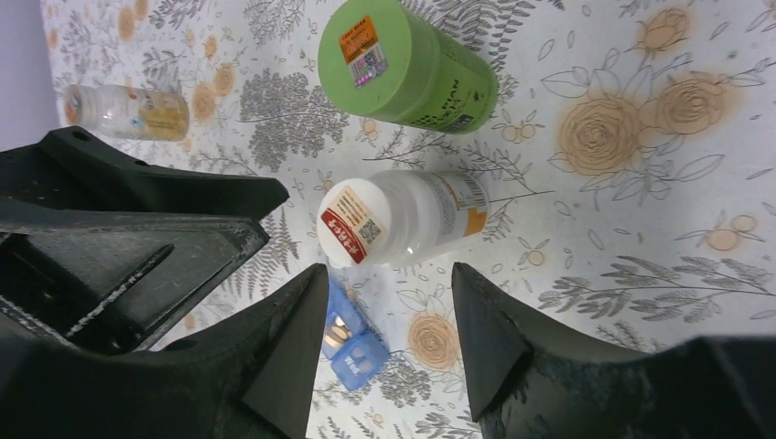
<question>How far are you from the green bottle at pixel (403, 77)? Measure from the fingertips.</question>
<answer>7.7 centimeters</answer>
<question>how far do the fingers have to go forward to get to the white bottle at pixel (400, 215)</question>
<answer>3.1 centimeters</answer>
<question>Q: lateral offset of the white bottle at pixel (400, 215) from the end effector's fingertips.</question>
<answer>right by 0.4 centimeters</answer>
